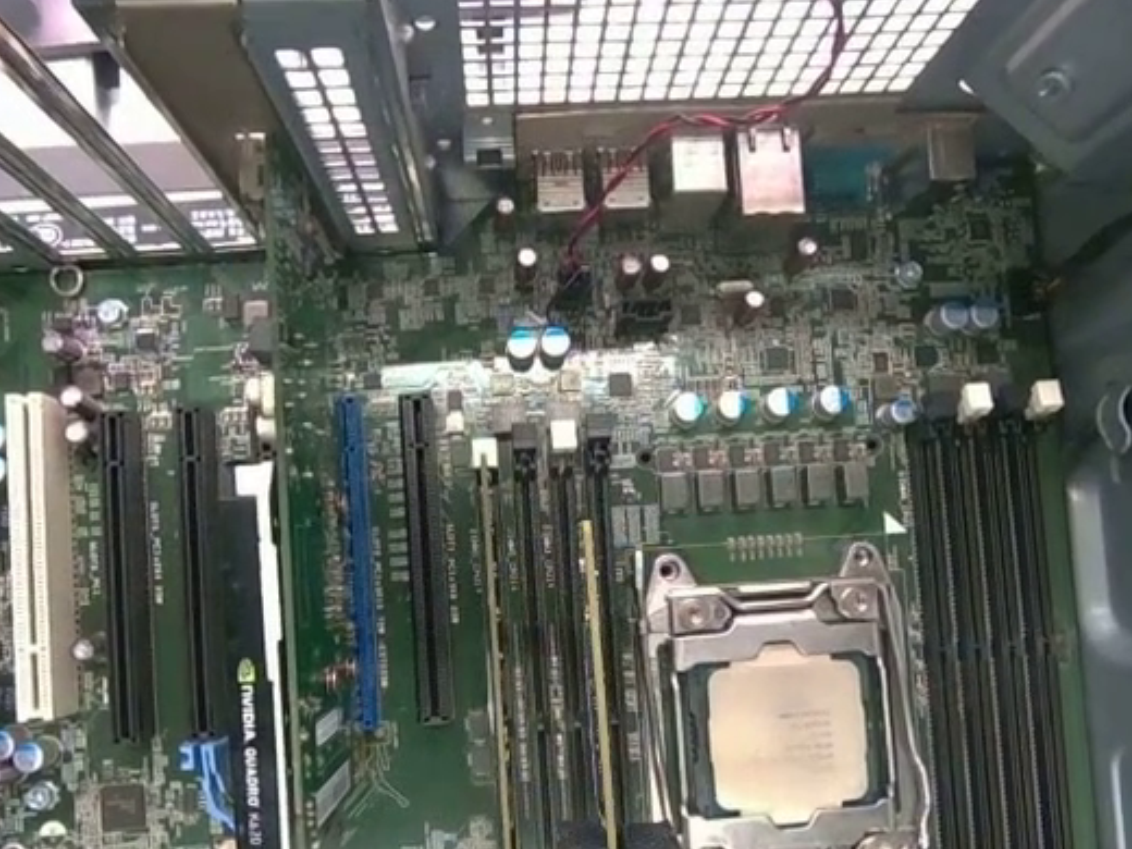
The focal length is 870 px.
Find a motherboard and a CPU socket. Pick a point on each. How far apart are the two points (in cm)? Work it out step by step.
Motherboard: pixel (739, 323), depth ~ 24.9 cm
CPU socket: pixel (782, 734), depth ~ 23.7 cm
Difference in the image plane ~ 11.6 cm
Depth difference = 24.9 - 23.7 = 1.2 cm
Straight-line distance = sqrt(difference in the image plane**2 + depth difference**2) = sqrt(11.6**2 + 1.2**2) = 11.7 cm
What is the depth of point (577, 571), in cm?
23.8
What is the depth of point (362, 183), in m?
0.20
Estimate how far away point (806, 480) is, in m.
0.24
